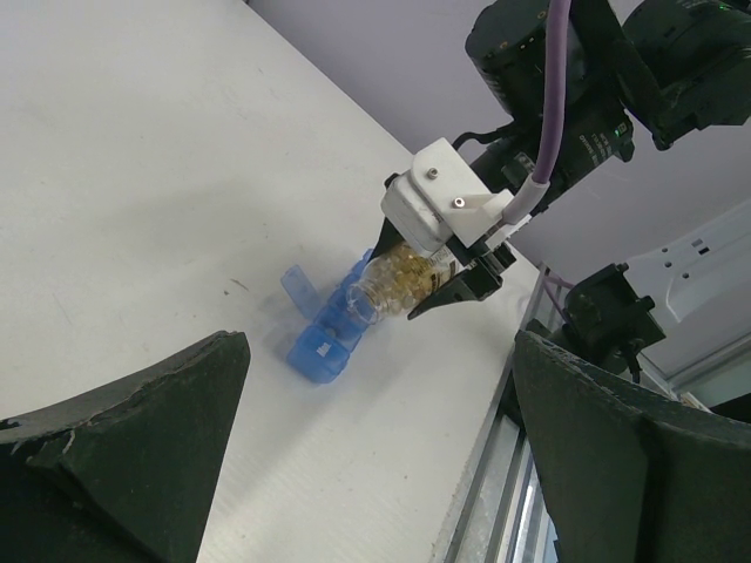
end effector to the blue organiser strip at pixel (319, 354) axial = 92 millimetres.
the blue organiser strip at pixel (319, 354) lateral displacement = Left by 42 millimetres.
